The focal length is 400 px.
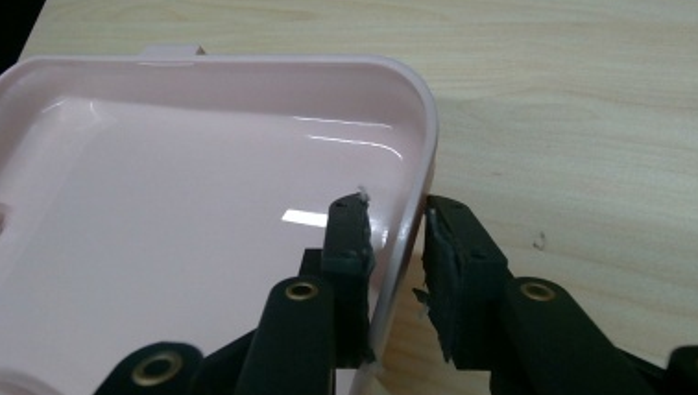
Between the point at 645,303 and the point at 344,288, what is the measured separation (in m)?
0.137

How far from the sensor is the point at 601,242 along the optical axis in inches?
6.35

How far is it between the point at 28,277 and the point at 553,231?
25.9 centimetres

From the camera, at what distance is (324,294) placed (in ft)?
0.235

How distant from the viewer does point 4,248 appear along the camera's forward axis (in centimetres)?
22.3

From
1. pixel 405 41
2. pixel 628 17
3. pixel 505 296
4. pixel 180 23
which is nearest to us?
pixel 505 296

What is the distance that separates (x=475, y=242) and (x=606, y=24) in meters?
0.169

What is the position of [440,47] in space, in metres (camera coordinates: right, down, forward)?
(0.050, -0.082, 0.219)

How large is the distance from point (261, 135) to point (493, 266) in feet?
0.468

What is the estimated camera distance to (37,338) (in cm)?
19.4

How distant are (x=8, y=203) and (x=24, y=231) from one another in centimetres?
2.5

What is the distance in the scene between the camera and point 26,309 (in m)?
0.204

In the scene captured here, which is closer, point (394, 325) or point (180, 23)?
point (394, 325)

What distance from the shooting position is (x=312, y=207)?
0.170 meters

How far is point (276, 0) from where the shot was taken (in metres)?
0.283

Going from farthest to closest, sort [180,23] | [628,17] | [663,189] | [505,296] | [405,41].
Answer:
[180,23]
[405,41]
[628,17]
[663,189]
[505,296]

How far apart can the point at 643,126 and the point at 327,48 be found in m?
0.174

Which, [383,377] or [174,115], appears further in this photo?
[174,115]

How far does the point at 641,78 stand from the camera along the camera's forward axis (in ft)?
0.566

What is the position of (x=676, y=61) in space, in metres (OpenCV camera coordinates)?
(0.141, -0.059, 0.169)

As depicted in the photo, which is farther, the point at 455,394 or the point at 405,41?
the point at 405,41

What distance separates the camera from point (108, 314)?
0.610 feet

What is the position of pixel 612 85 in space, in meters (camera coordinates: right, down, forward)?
(0.118, -0.050, 0.177)
